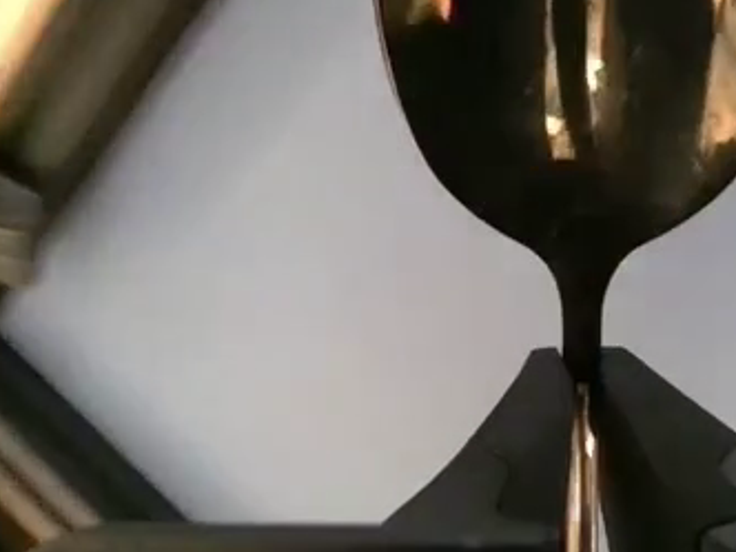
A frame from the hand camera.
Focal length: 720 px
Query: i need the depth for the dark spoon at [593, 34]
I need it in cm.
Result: 8
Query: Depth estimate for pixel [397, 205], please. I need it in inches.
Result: 6
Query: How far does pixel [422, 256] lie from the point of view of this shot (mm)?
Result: 156
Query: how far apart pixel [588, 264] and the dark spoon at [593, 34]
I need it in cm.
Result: 3
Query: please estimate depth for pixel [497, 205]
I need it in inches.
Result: 3
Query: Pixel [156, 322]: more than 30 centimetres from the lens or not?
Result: No.
